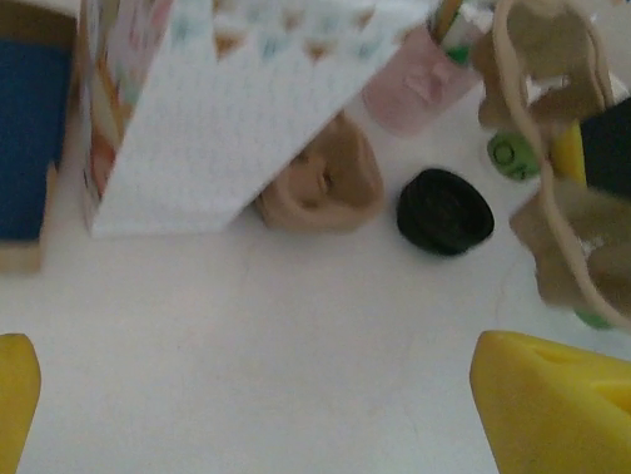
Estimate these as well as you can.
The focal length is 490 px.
direction to move the white paper bag @ 220,88 to reach the round black lid, left or right: right
Pushing the round black lid to the white paper bag @ 220,88 moves it, in depth from the camera, closer
For the round black lid versus the white paper bag @ 220,88 in the camera frame, the vertical direction is down.
